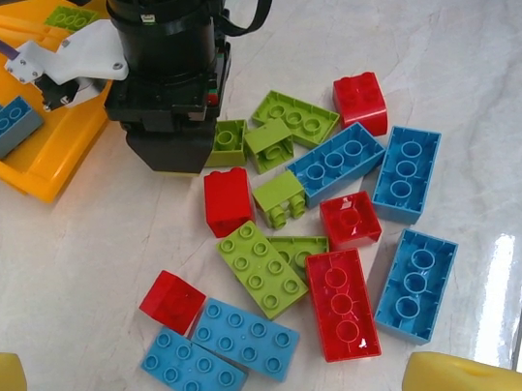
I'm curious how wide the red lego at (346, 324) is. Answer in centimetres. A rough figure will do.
approximately 3 cm
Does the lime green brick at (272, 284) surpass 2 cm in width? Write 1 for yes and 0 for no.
1
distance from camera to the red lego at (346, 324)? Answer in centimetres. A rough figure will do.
approximately 23 cm
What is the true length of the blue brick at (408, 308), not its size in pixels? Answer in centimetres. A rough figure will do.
approximately 7 cm
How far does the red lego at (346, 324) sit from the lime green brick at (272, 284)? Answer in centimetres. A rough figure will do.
approximately 5 cm
